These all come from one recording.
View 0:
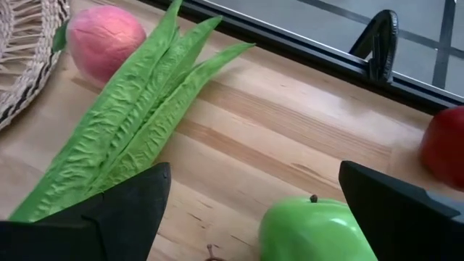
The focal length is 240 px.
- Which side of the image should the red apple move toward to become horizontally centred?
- left
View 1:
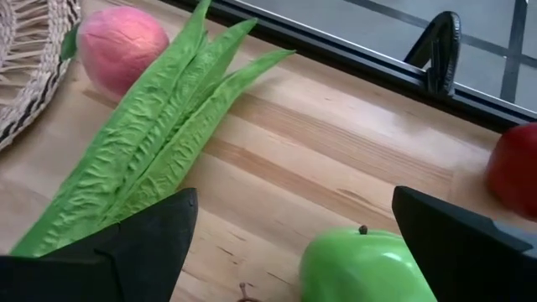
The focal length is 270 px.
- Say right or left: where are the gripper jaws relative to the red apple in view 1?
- left
